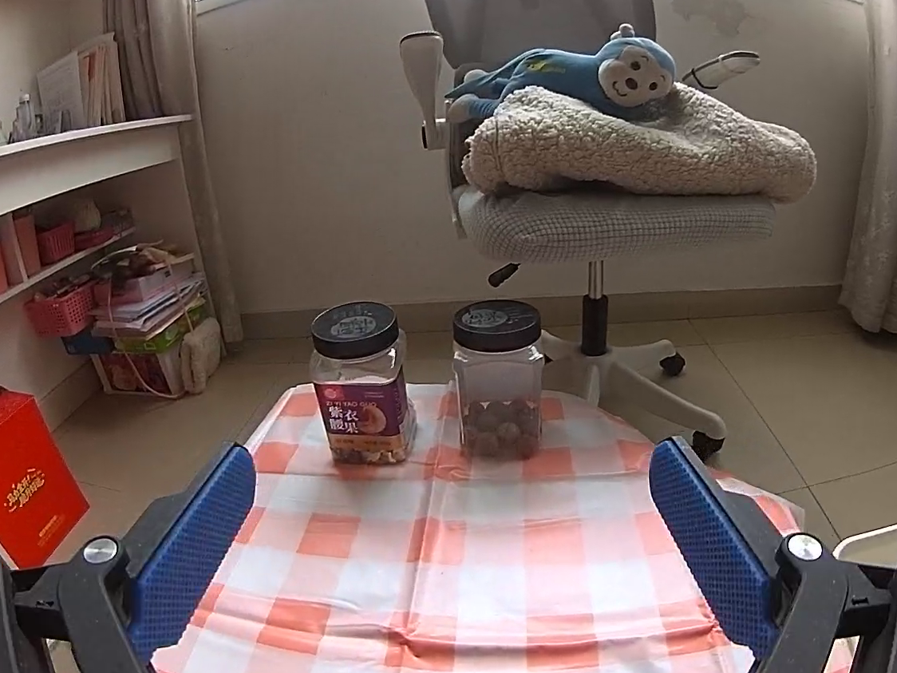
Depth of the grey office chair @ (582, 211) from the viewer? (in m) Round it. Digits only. 0.58
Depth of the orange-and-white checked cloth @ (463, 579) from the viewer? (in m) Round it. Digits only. 0.39
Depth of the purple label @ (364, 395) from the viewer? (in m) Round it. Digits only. 0.50
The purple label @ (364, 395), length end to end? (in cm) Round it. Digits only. 10
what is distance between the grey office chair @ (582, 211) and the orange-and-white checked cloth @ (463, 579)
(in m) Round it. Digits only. 0.43
